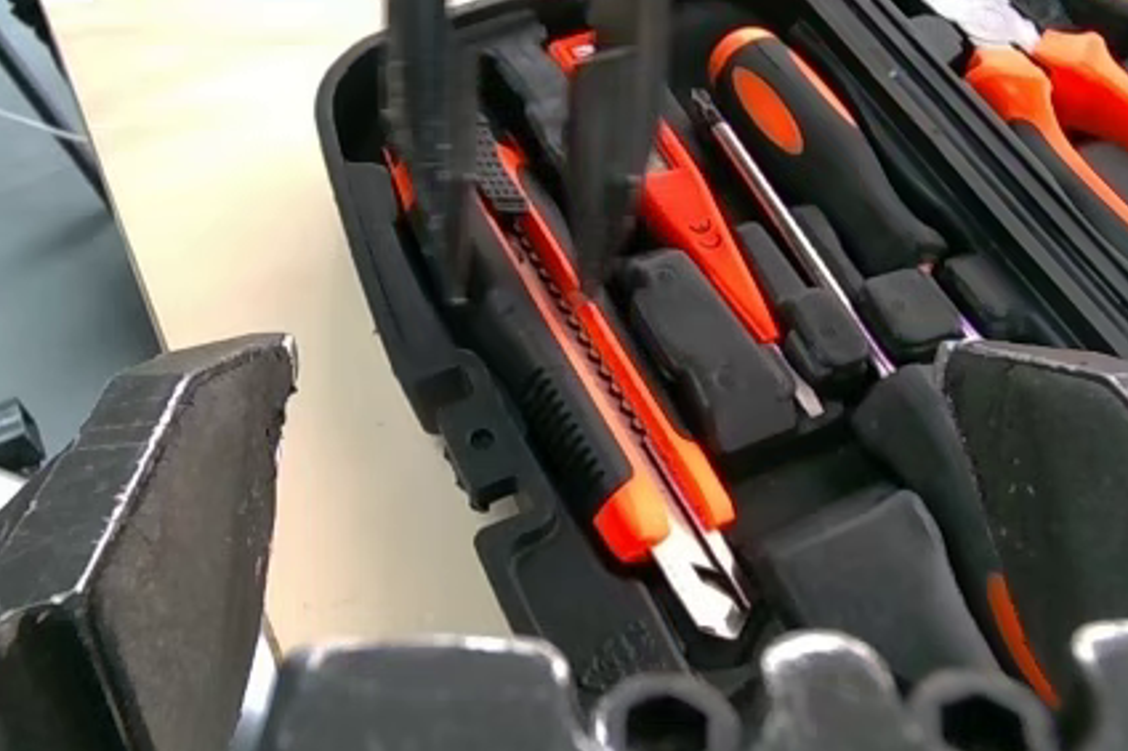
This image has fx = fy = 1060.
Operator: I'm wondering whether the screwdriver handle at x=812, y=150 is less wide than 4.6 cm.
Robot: yes
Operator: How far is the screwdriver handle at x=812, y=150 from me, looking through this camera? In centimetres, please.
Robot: 25.6
